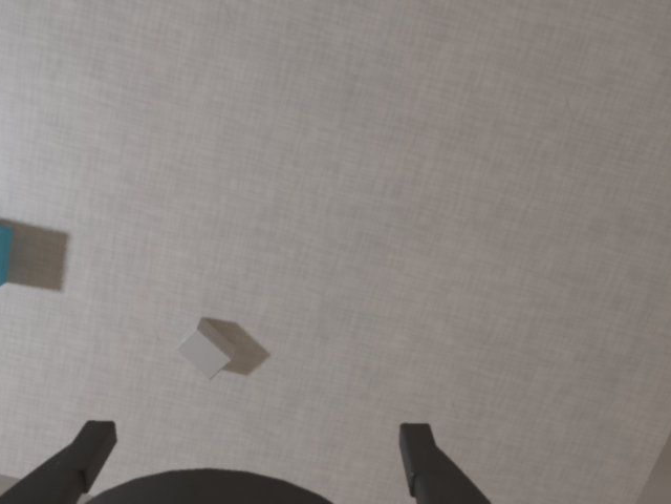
distance camera to point <88, 81>:
45.4 centimetres
additional distance point <512, 380> beyond point <236, 81>:
8.0 centimetres
point <586, 240> camera distance:
50.7 centimetres
Euclidean point <236, 81>–point <63, 296>:
23.9 centimetres
